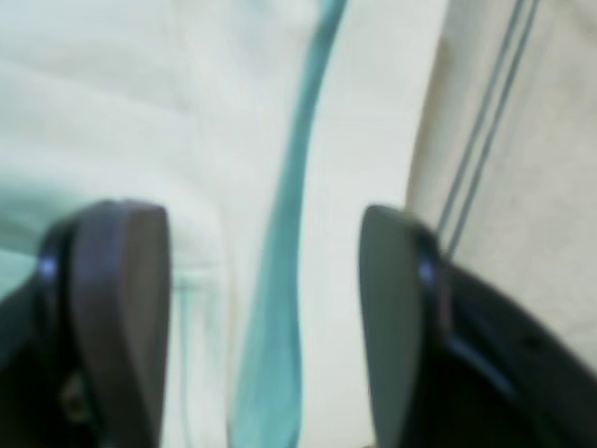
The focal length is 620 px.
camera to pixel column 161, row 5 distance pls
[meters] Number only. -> 0.190
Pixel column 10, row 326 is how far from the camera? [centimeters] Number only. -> 8.2
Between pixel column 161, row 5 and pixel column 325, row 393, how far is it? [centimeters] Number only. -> 12.8
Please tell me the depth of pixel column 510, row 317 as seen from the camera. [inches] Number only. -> 3.3
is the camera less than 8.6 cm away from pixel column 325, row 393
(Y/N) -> N
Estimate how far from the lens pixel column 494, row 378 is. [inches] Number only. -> 3.0
